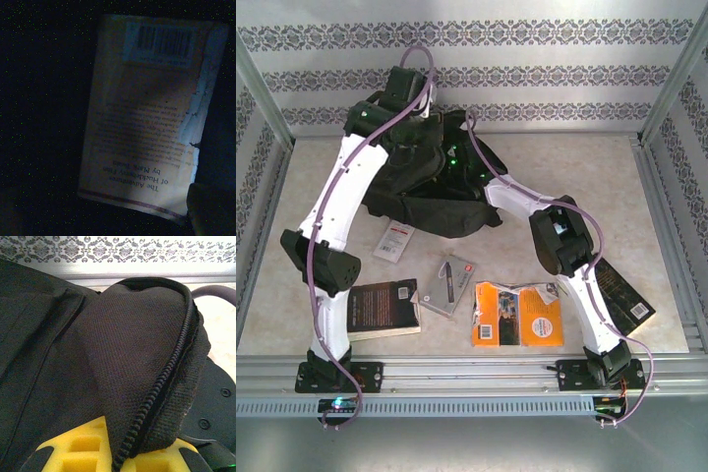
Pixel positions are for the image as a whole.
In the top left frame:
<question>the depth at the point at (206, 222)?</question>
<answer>77 mm.</answer>
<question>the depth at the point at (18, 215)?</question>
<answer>77 mm.</answer>
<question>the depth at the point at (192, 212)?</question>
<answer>89 mm.</answer>
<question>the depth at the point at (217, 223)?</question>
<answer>70 mm.</answer>
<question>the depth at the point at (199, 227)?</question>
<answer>82 mm.</answer>
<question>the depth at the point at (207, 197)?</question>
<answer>78 mm.</answer>
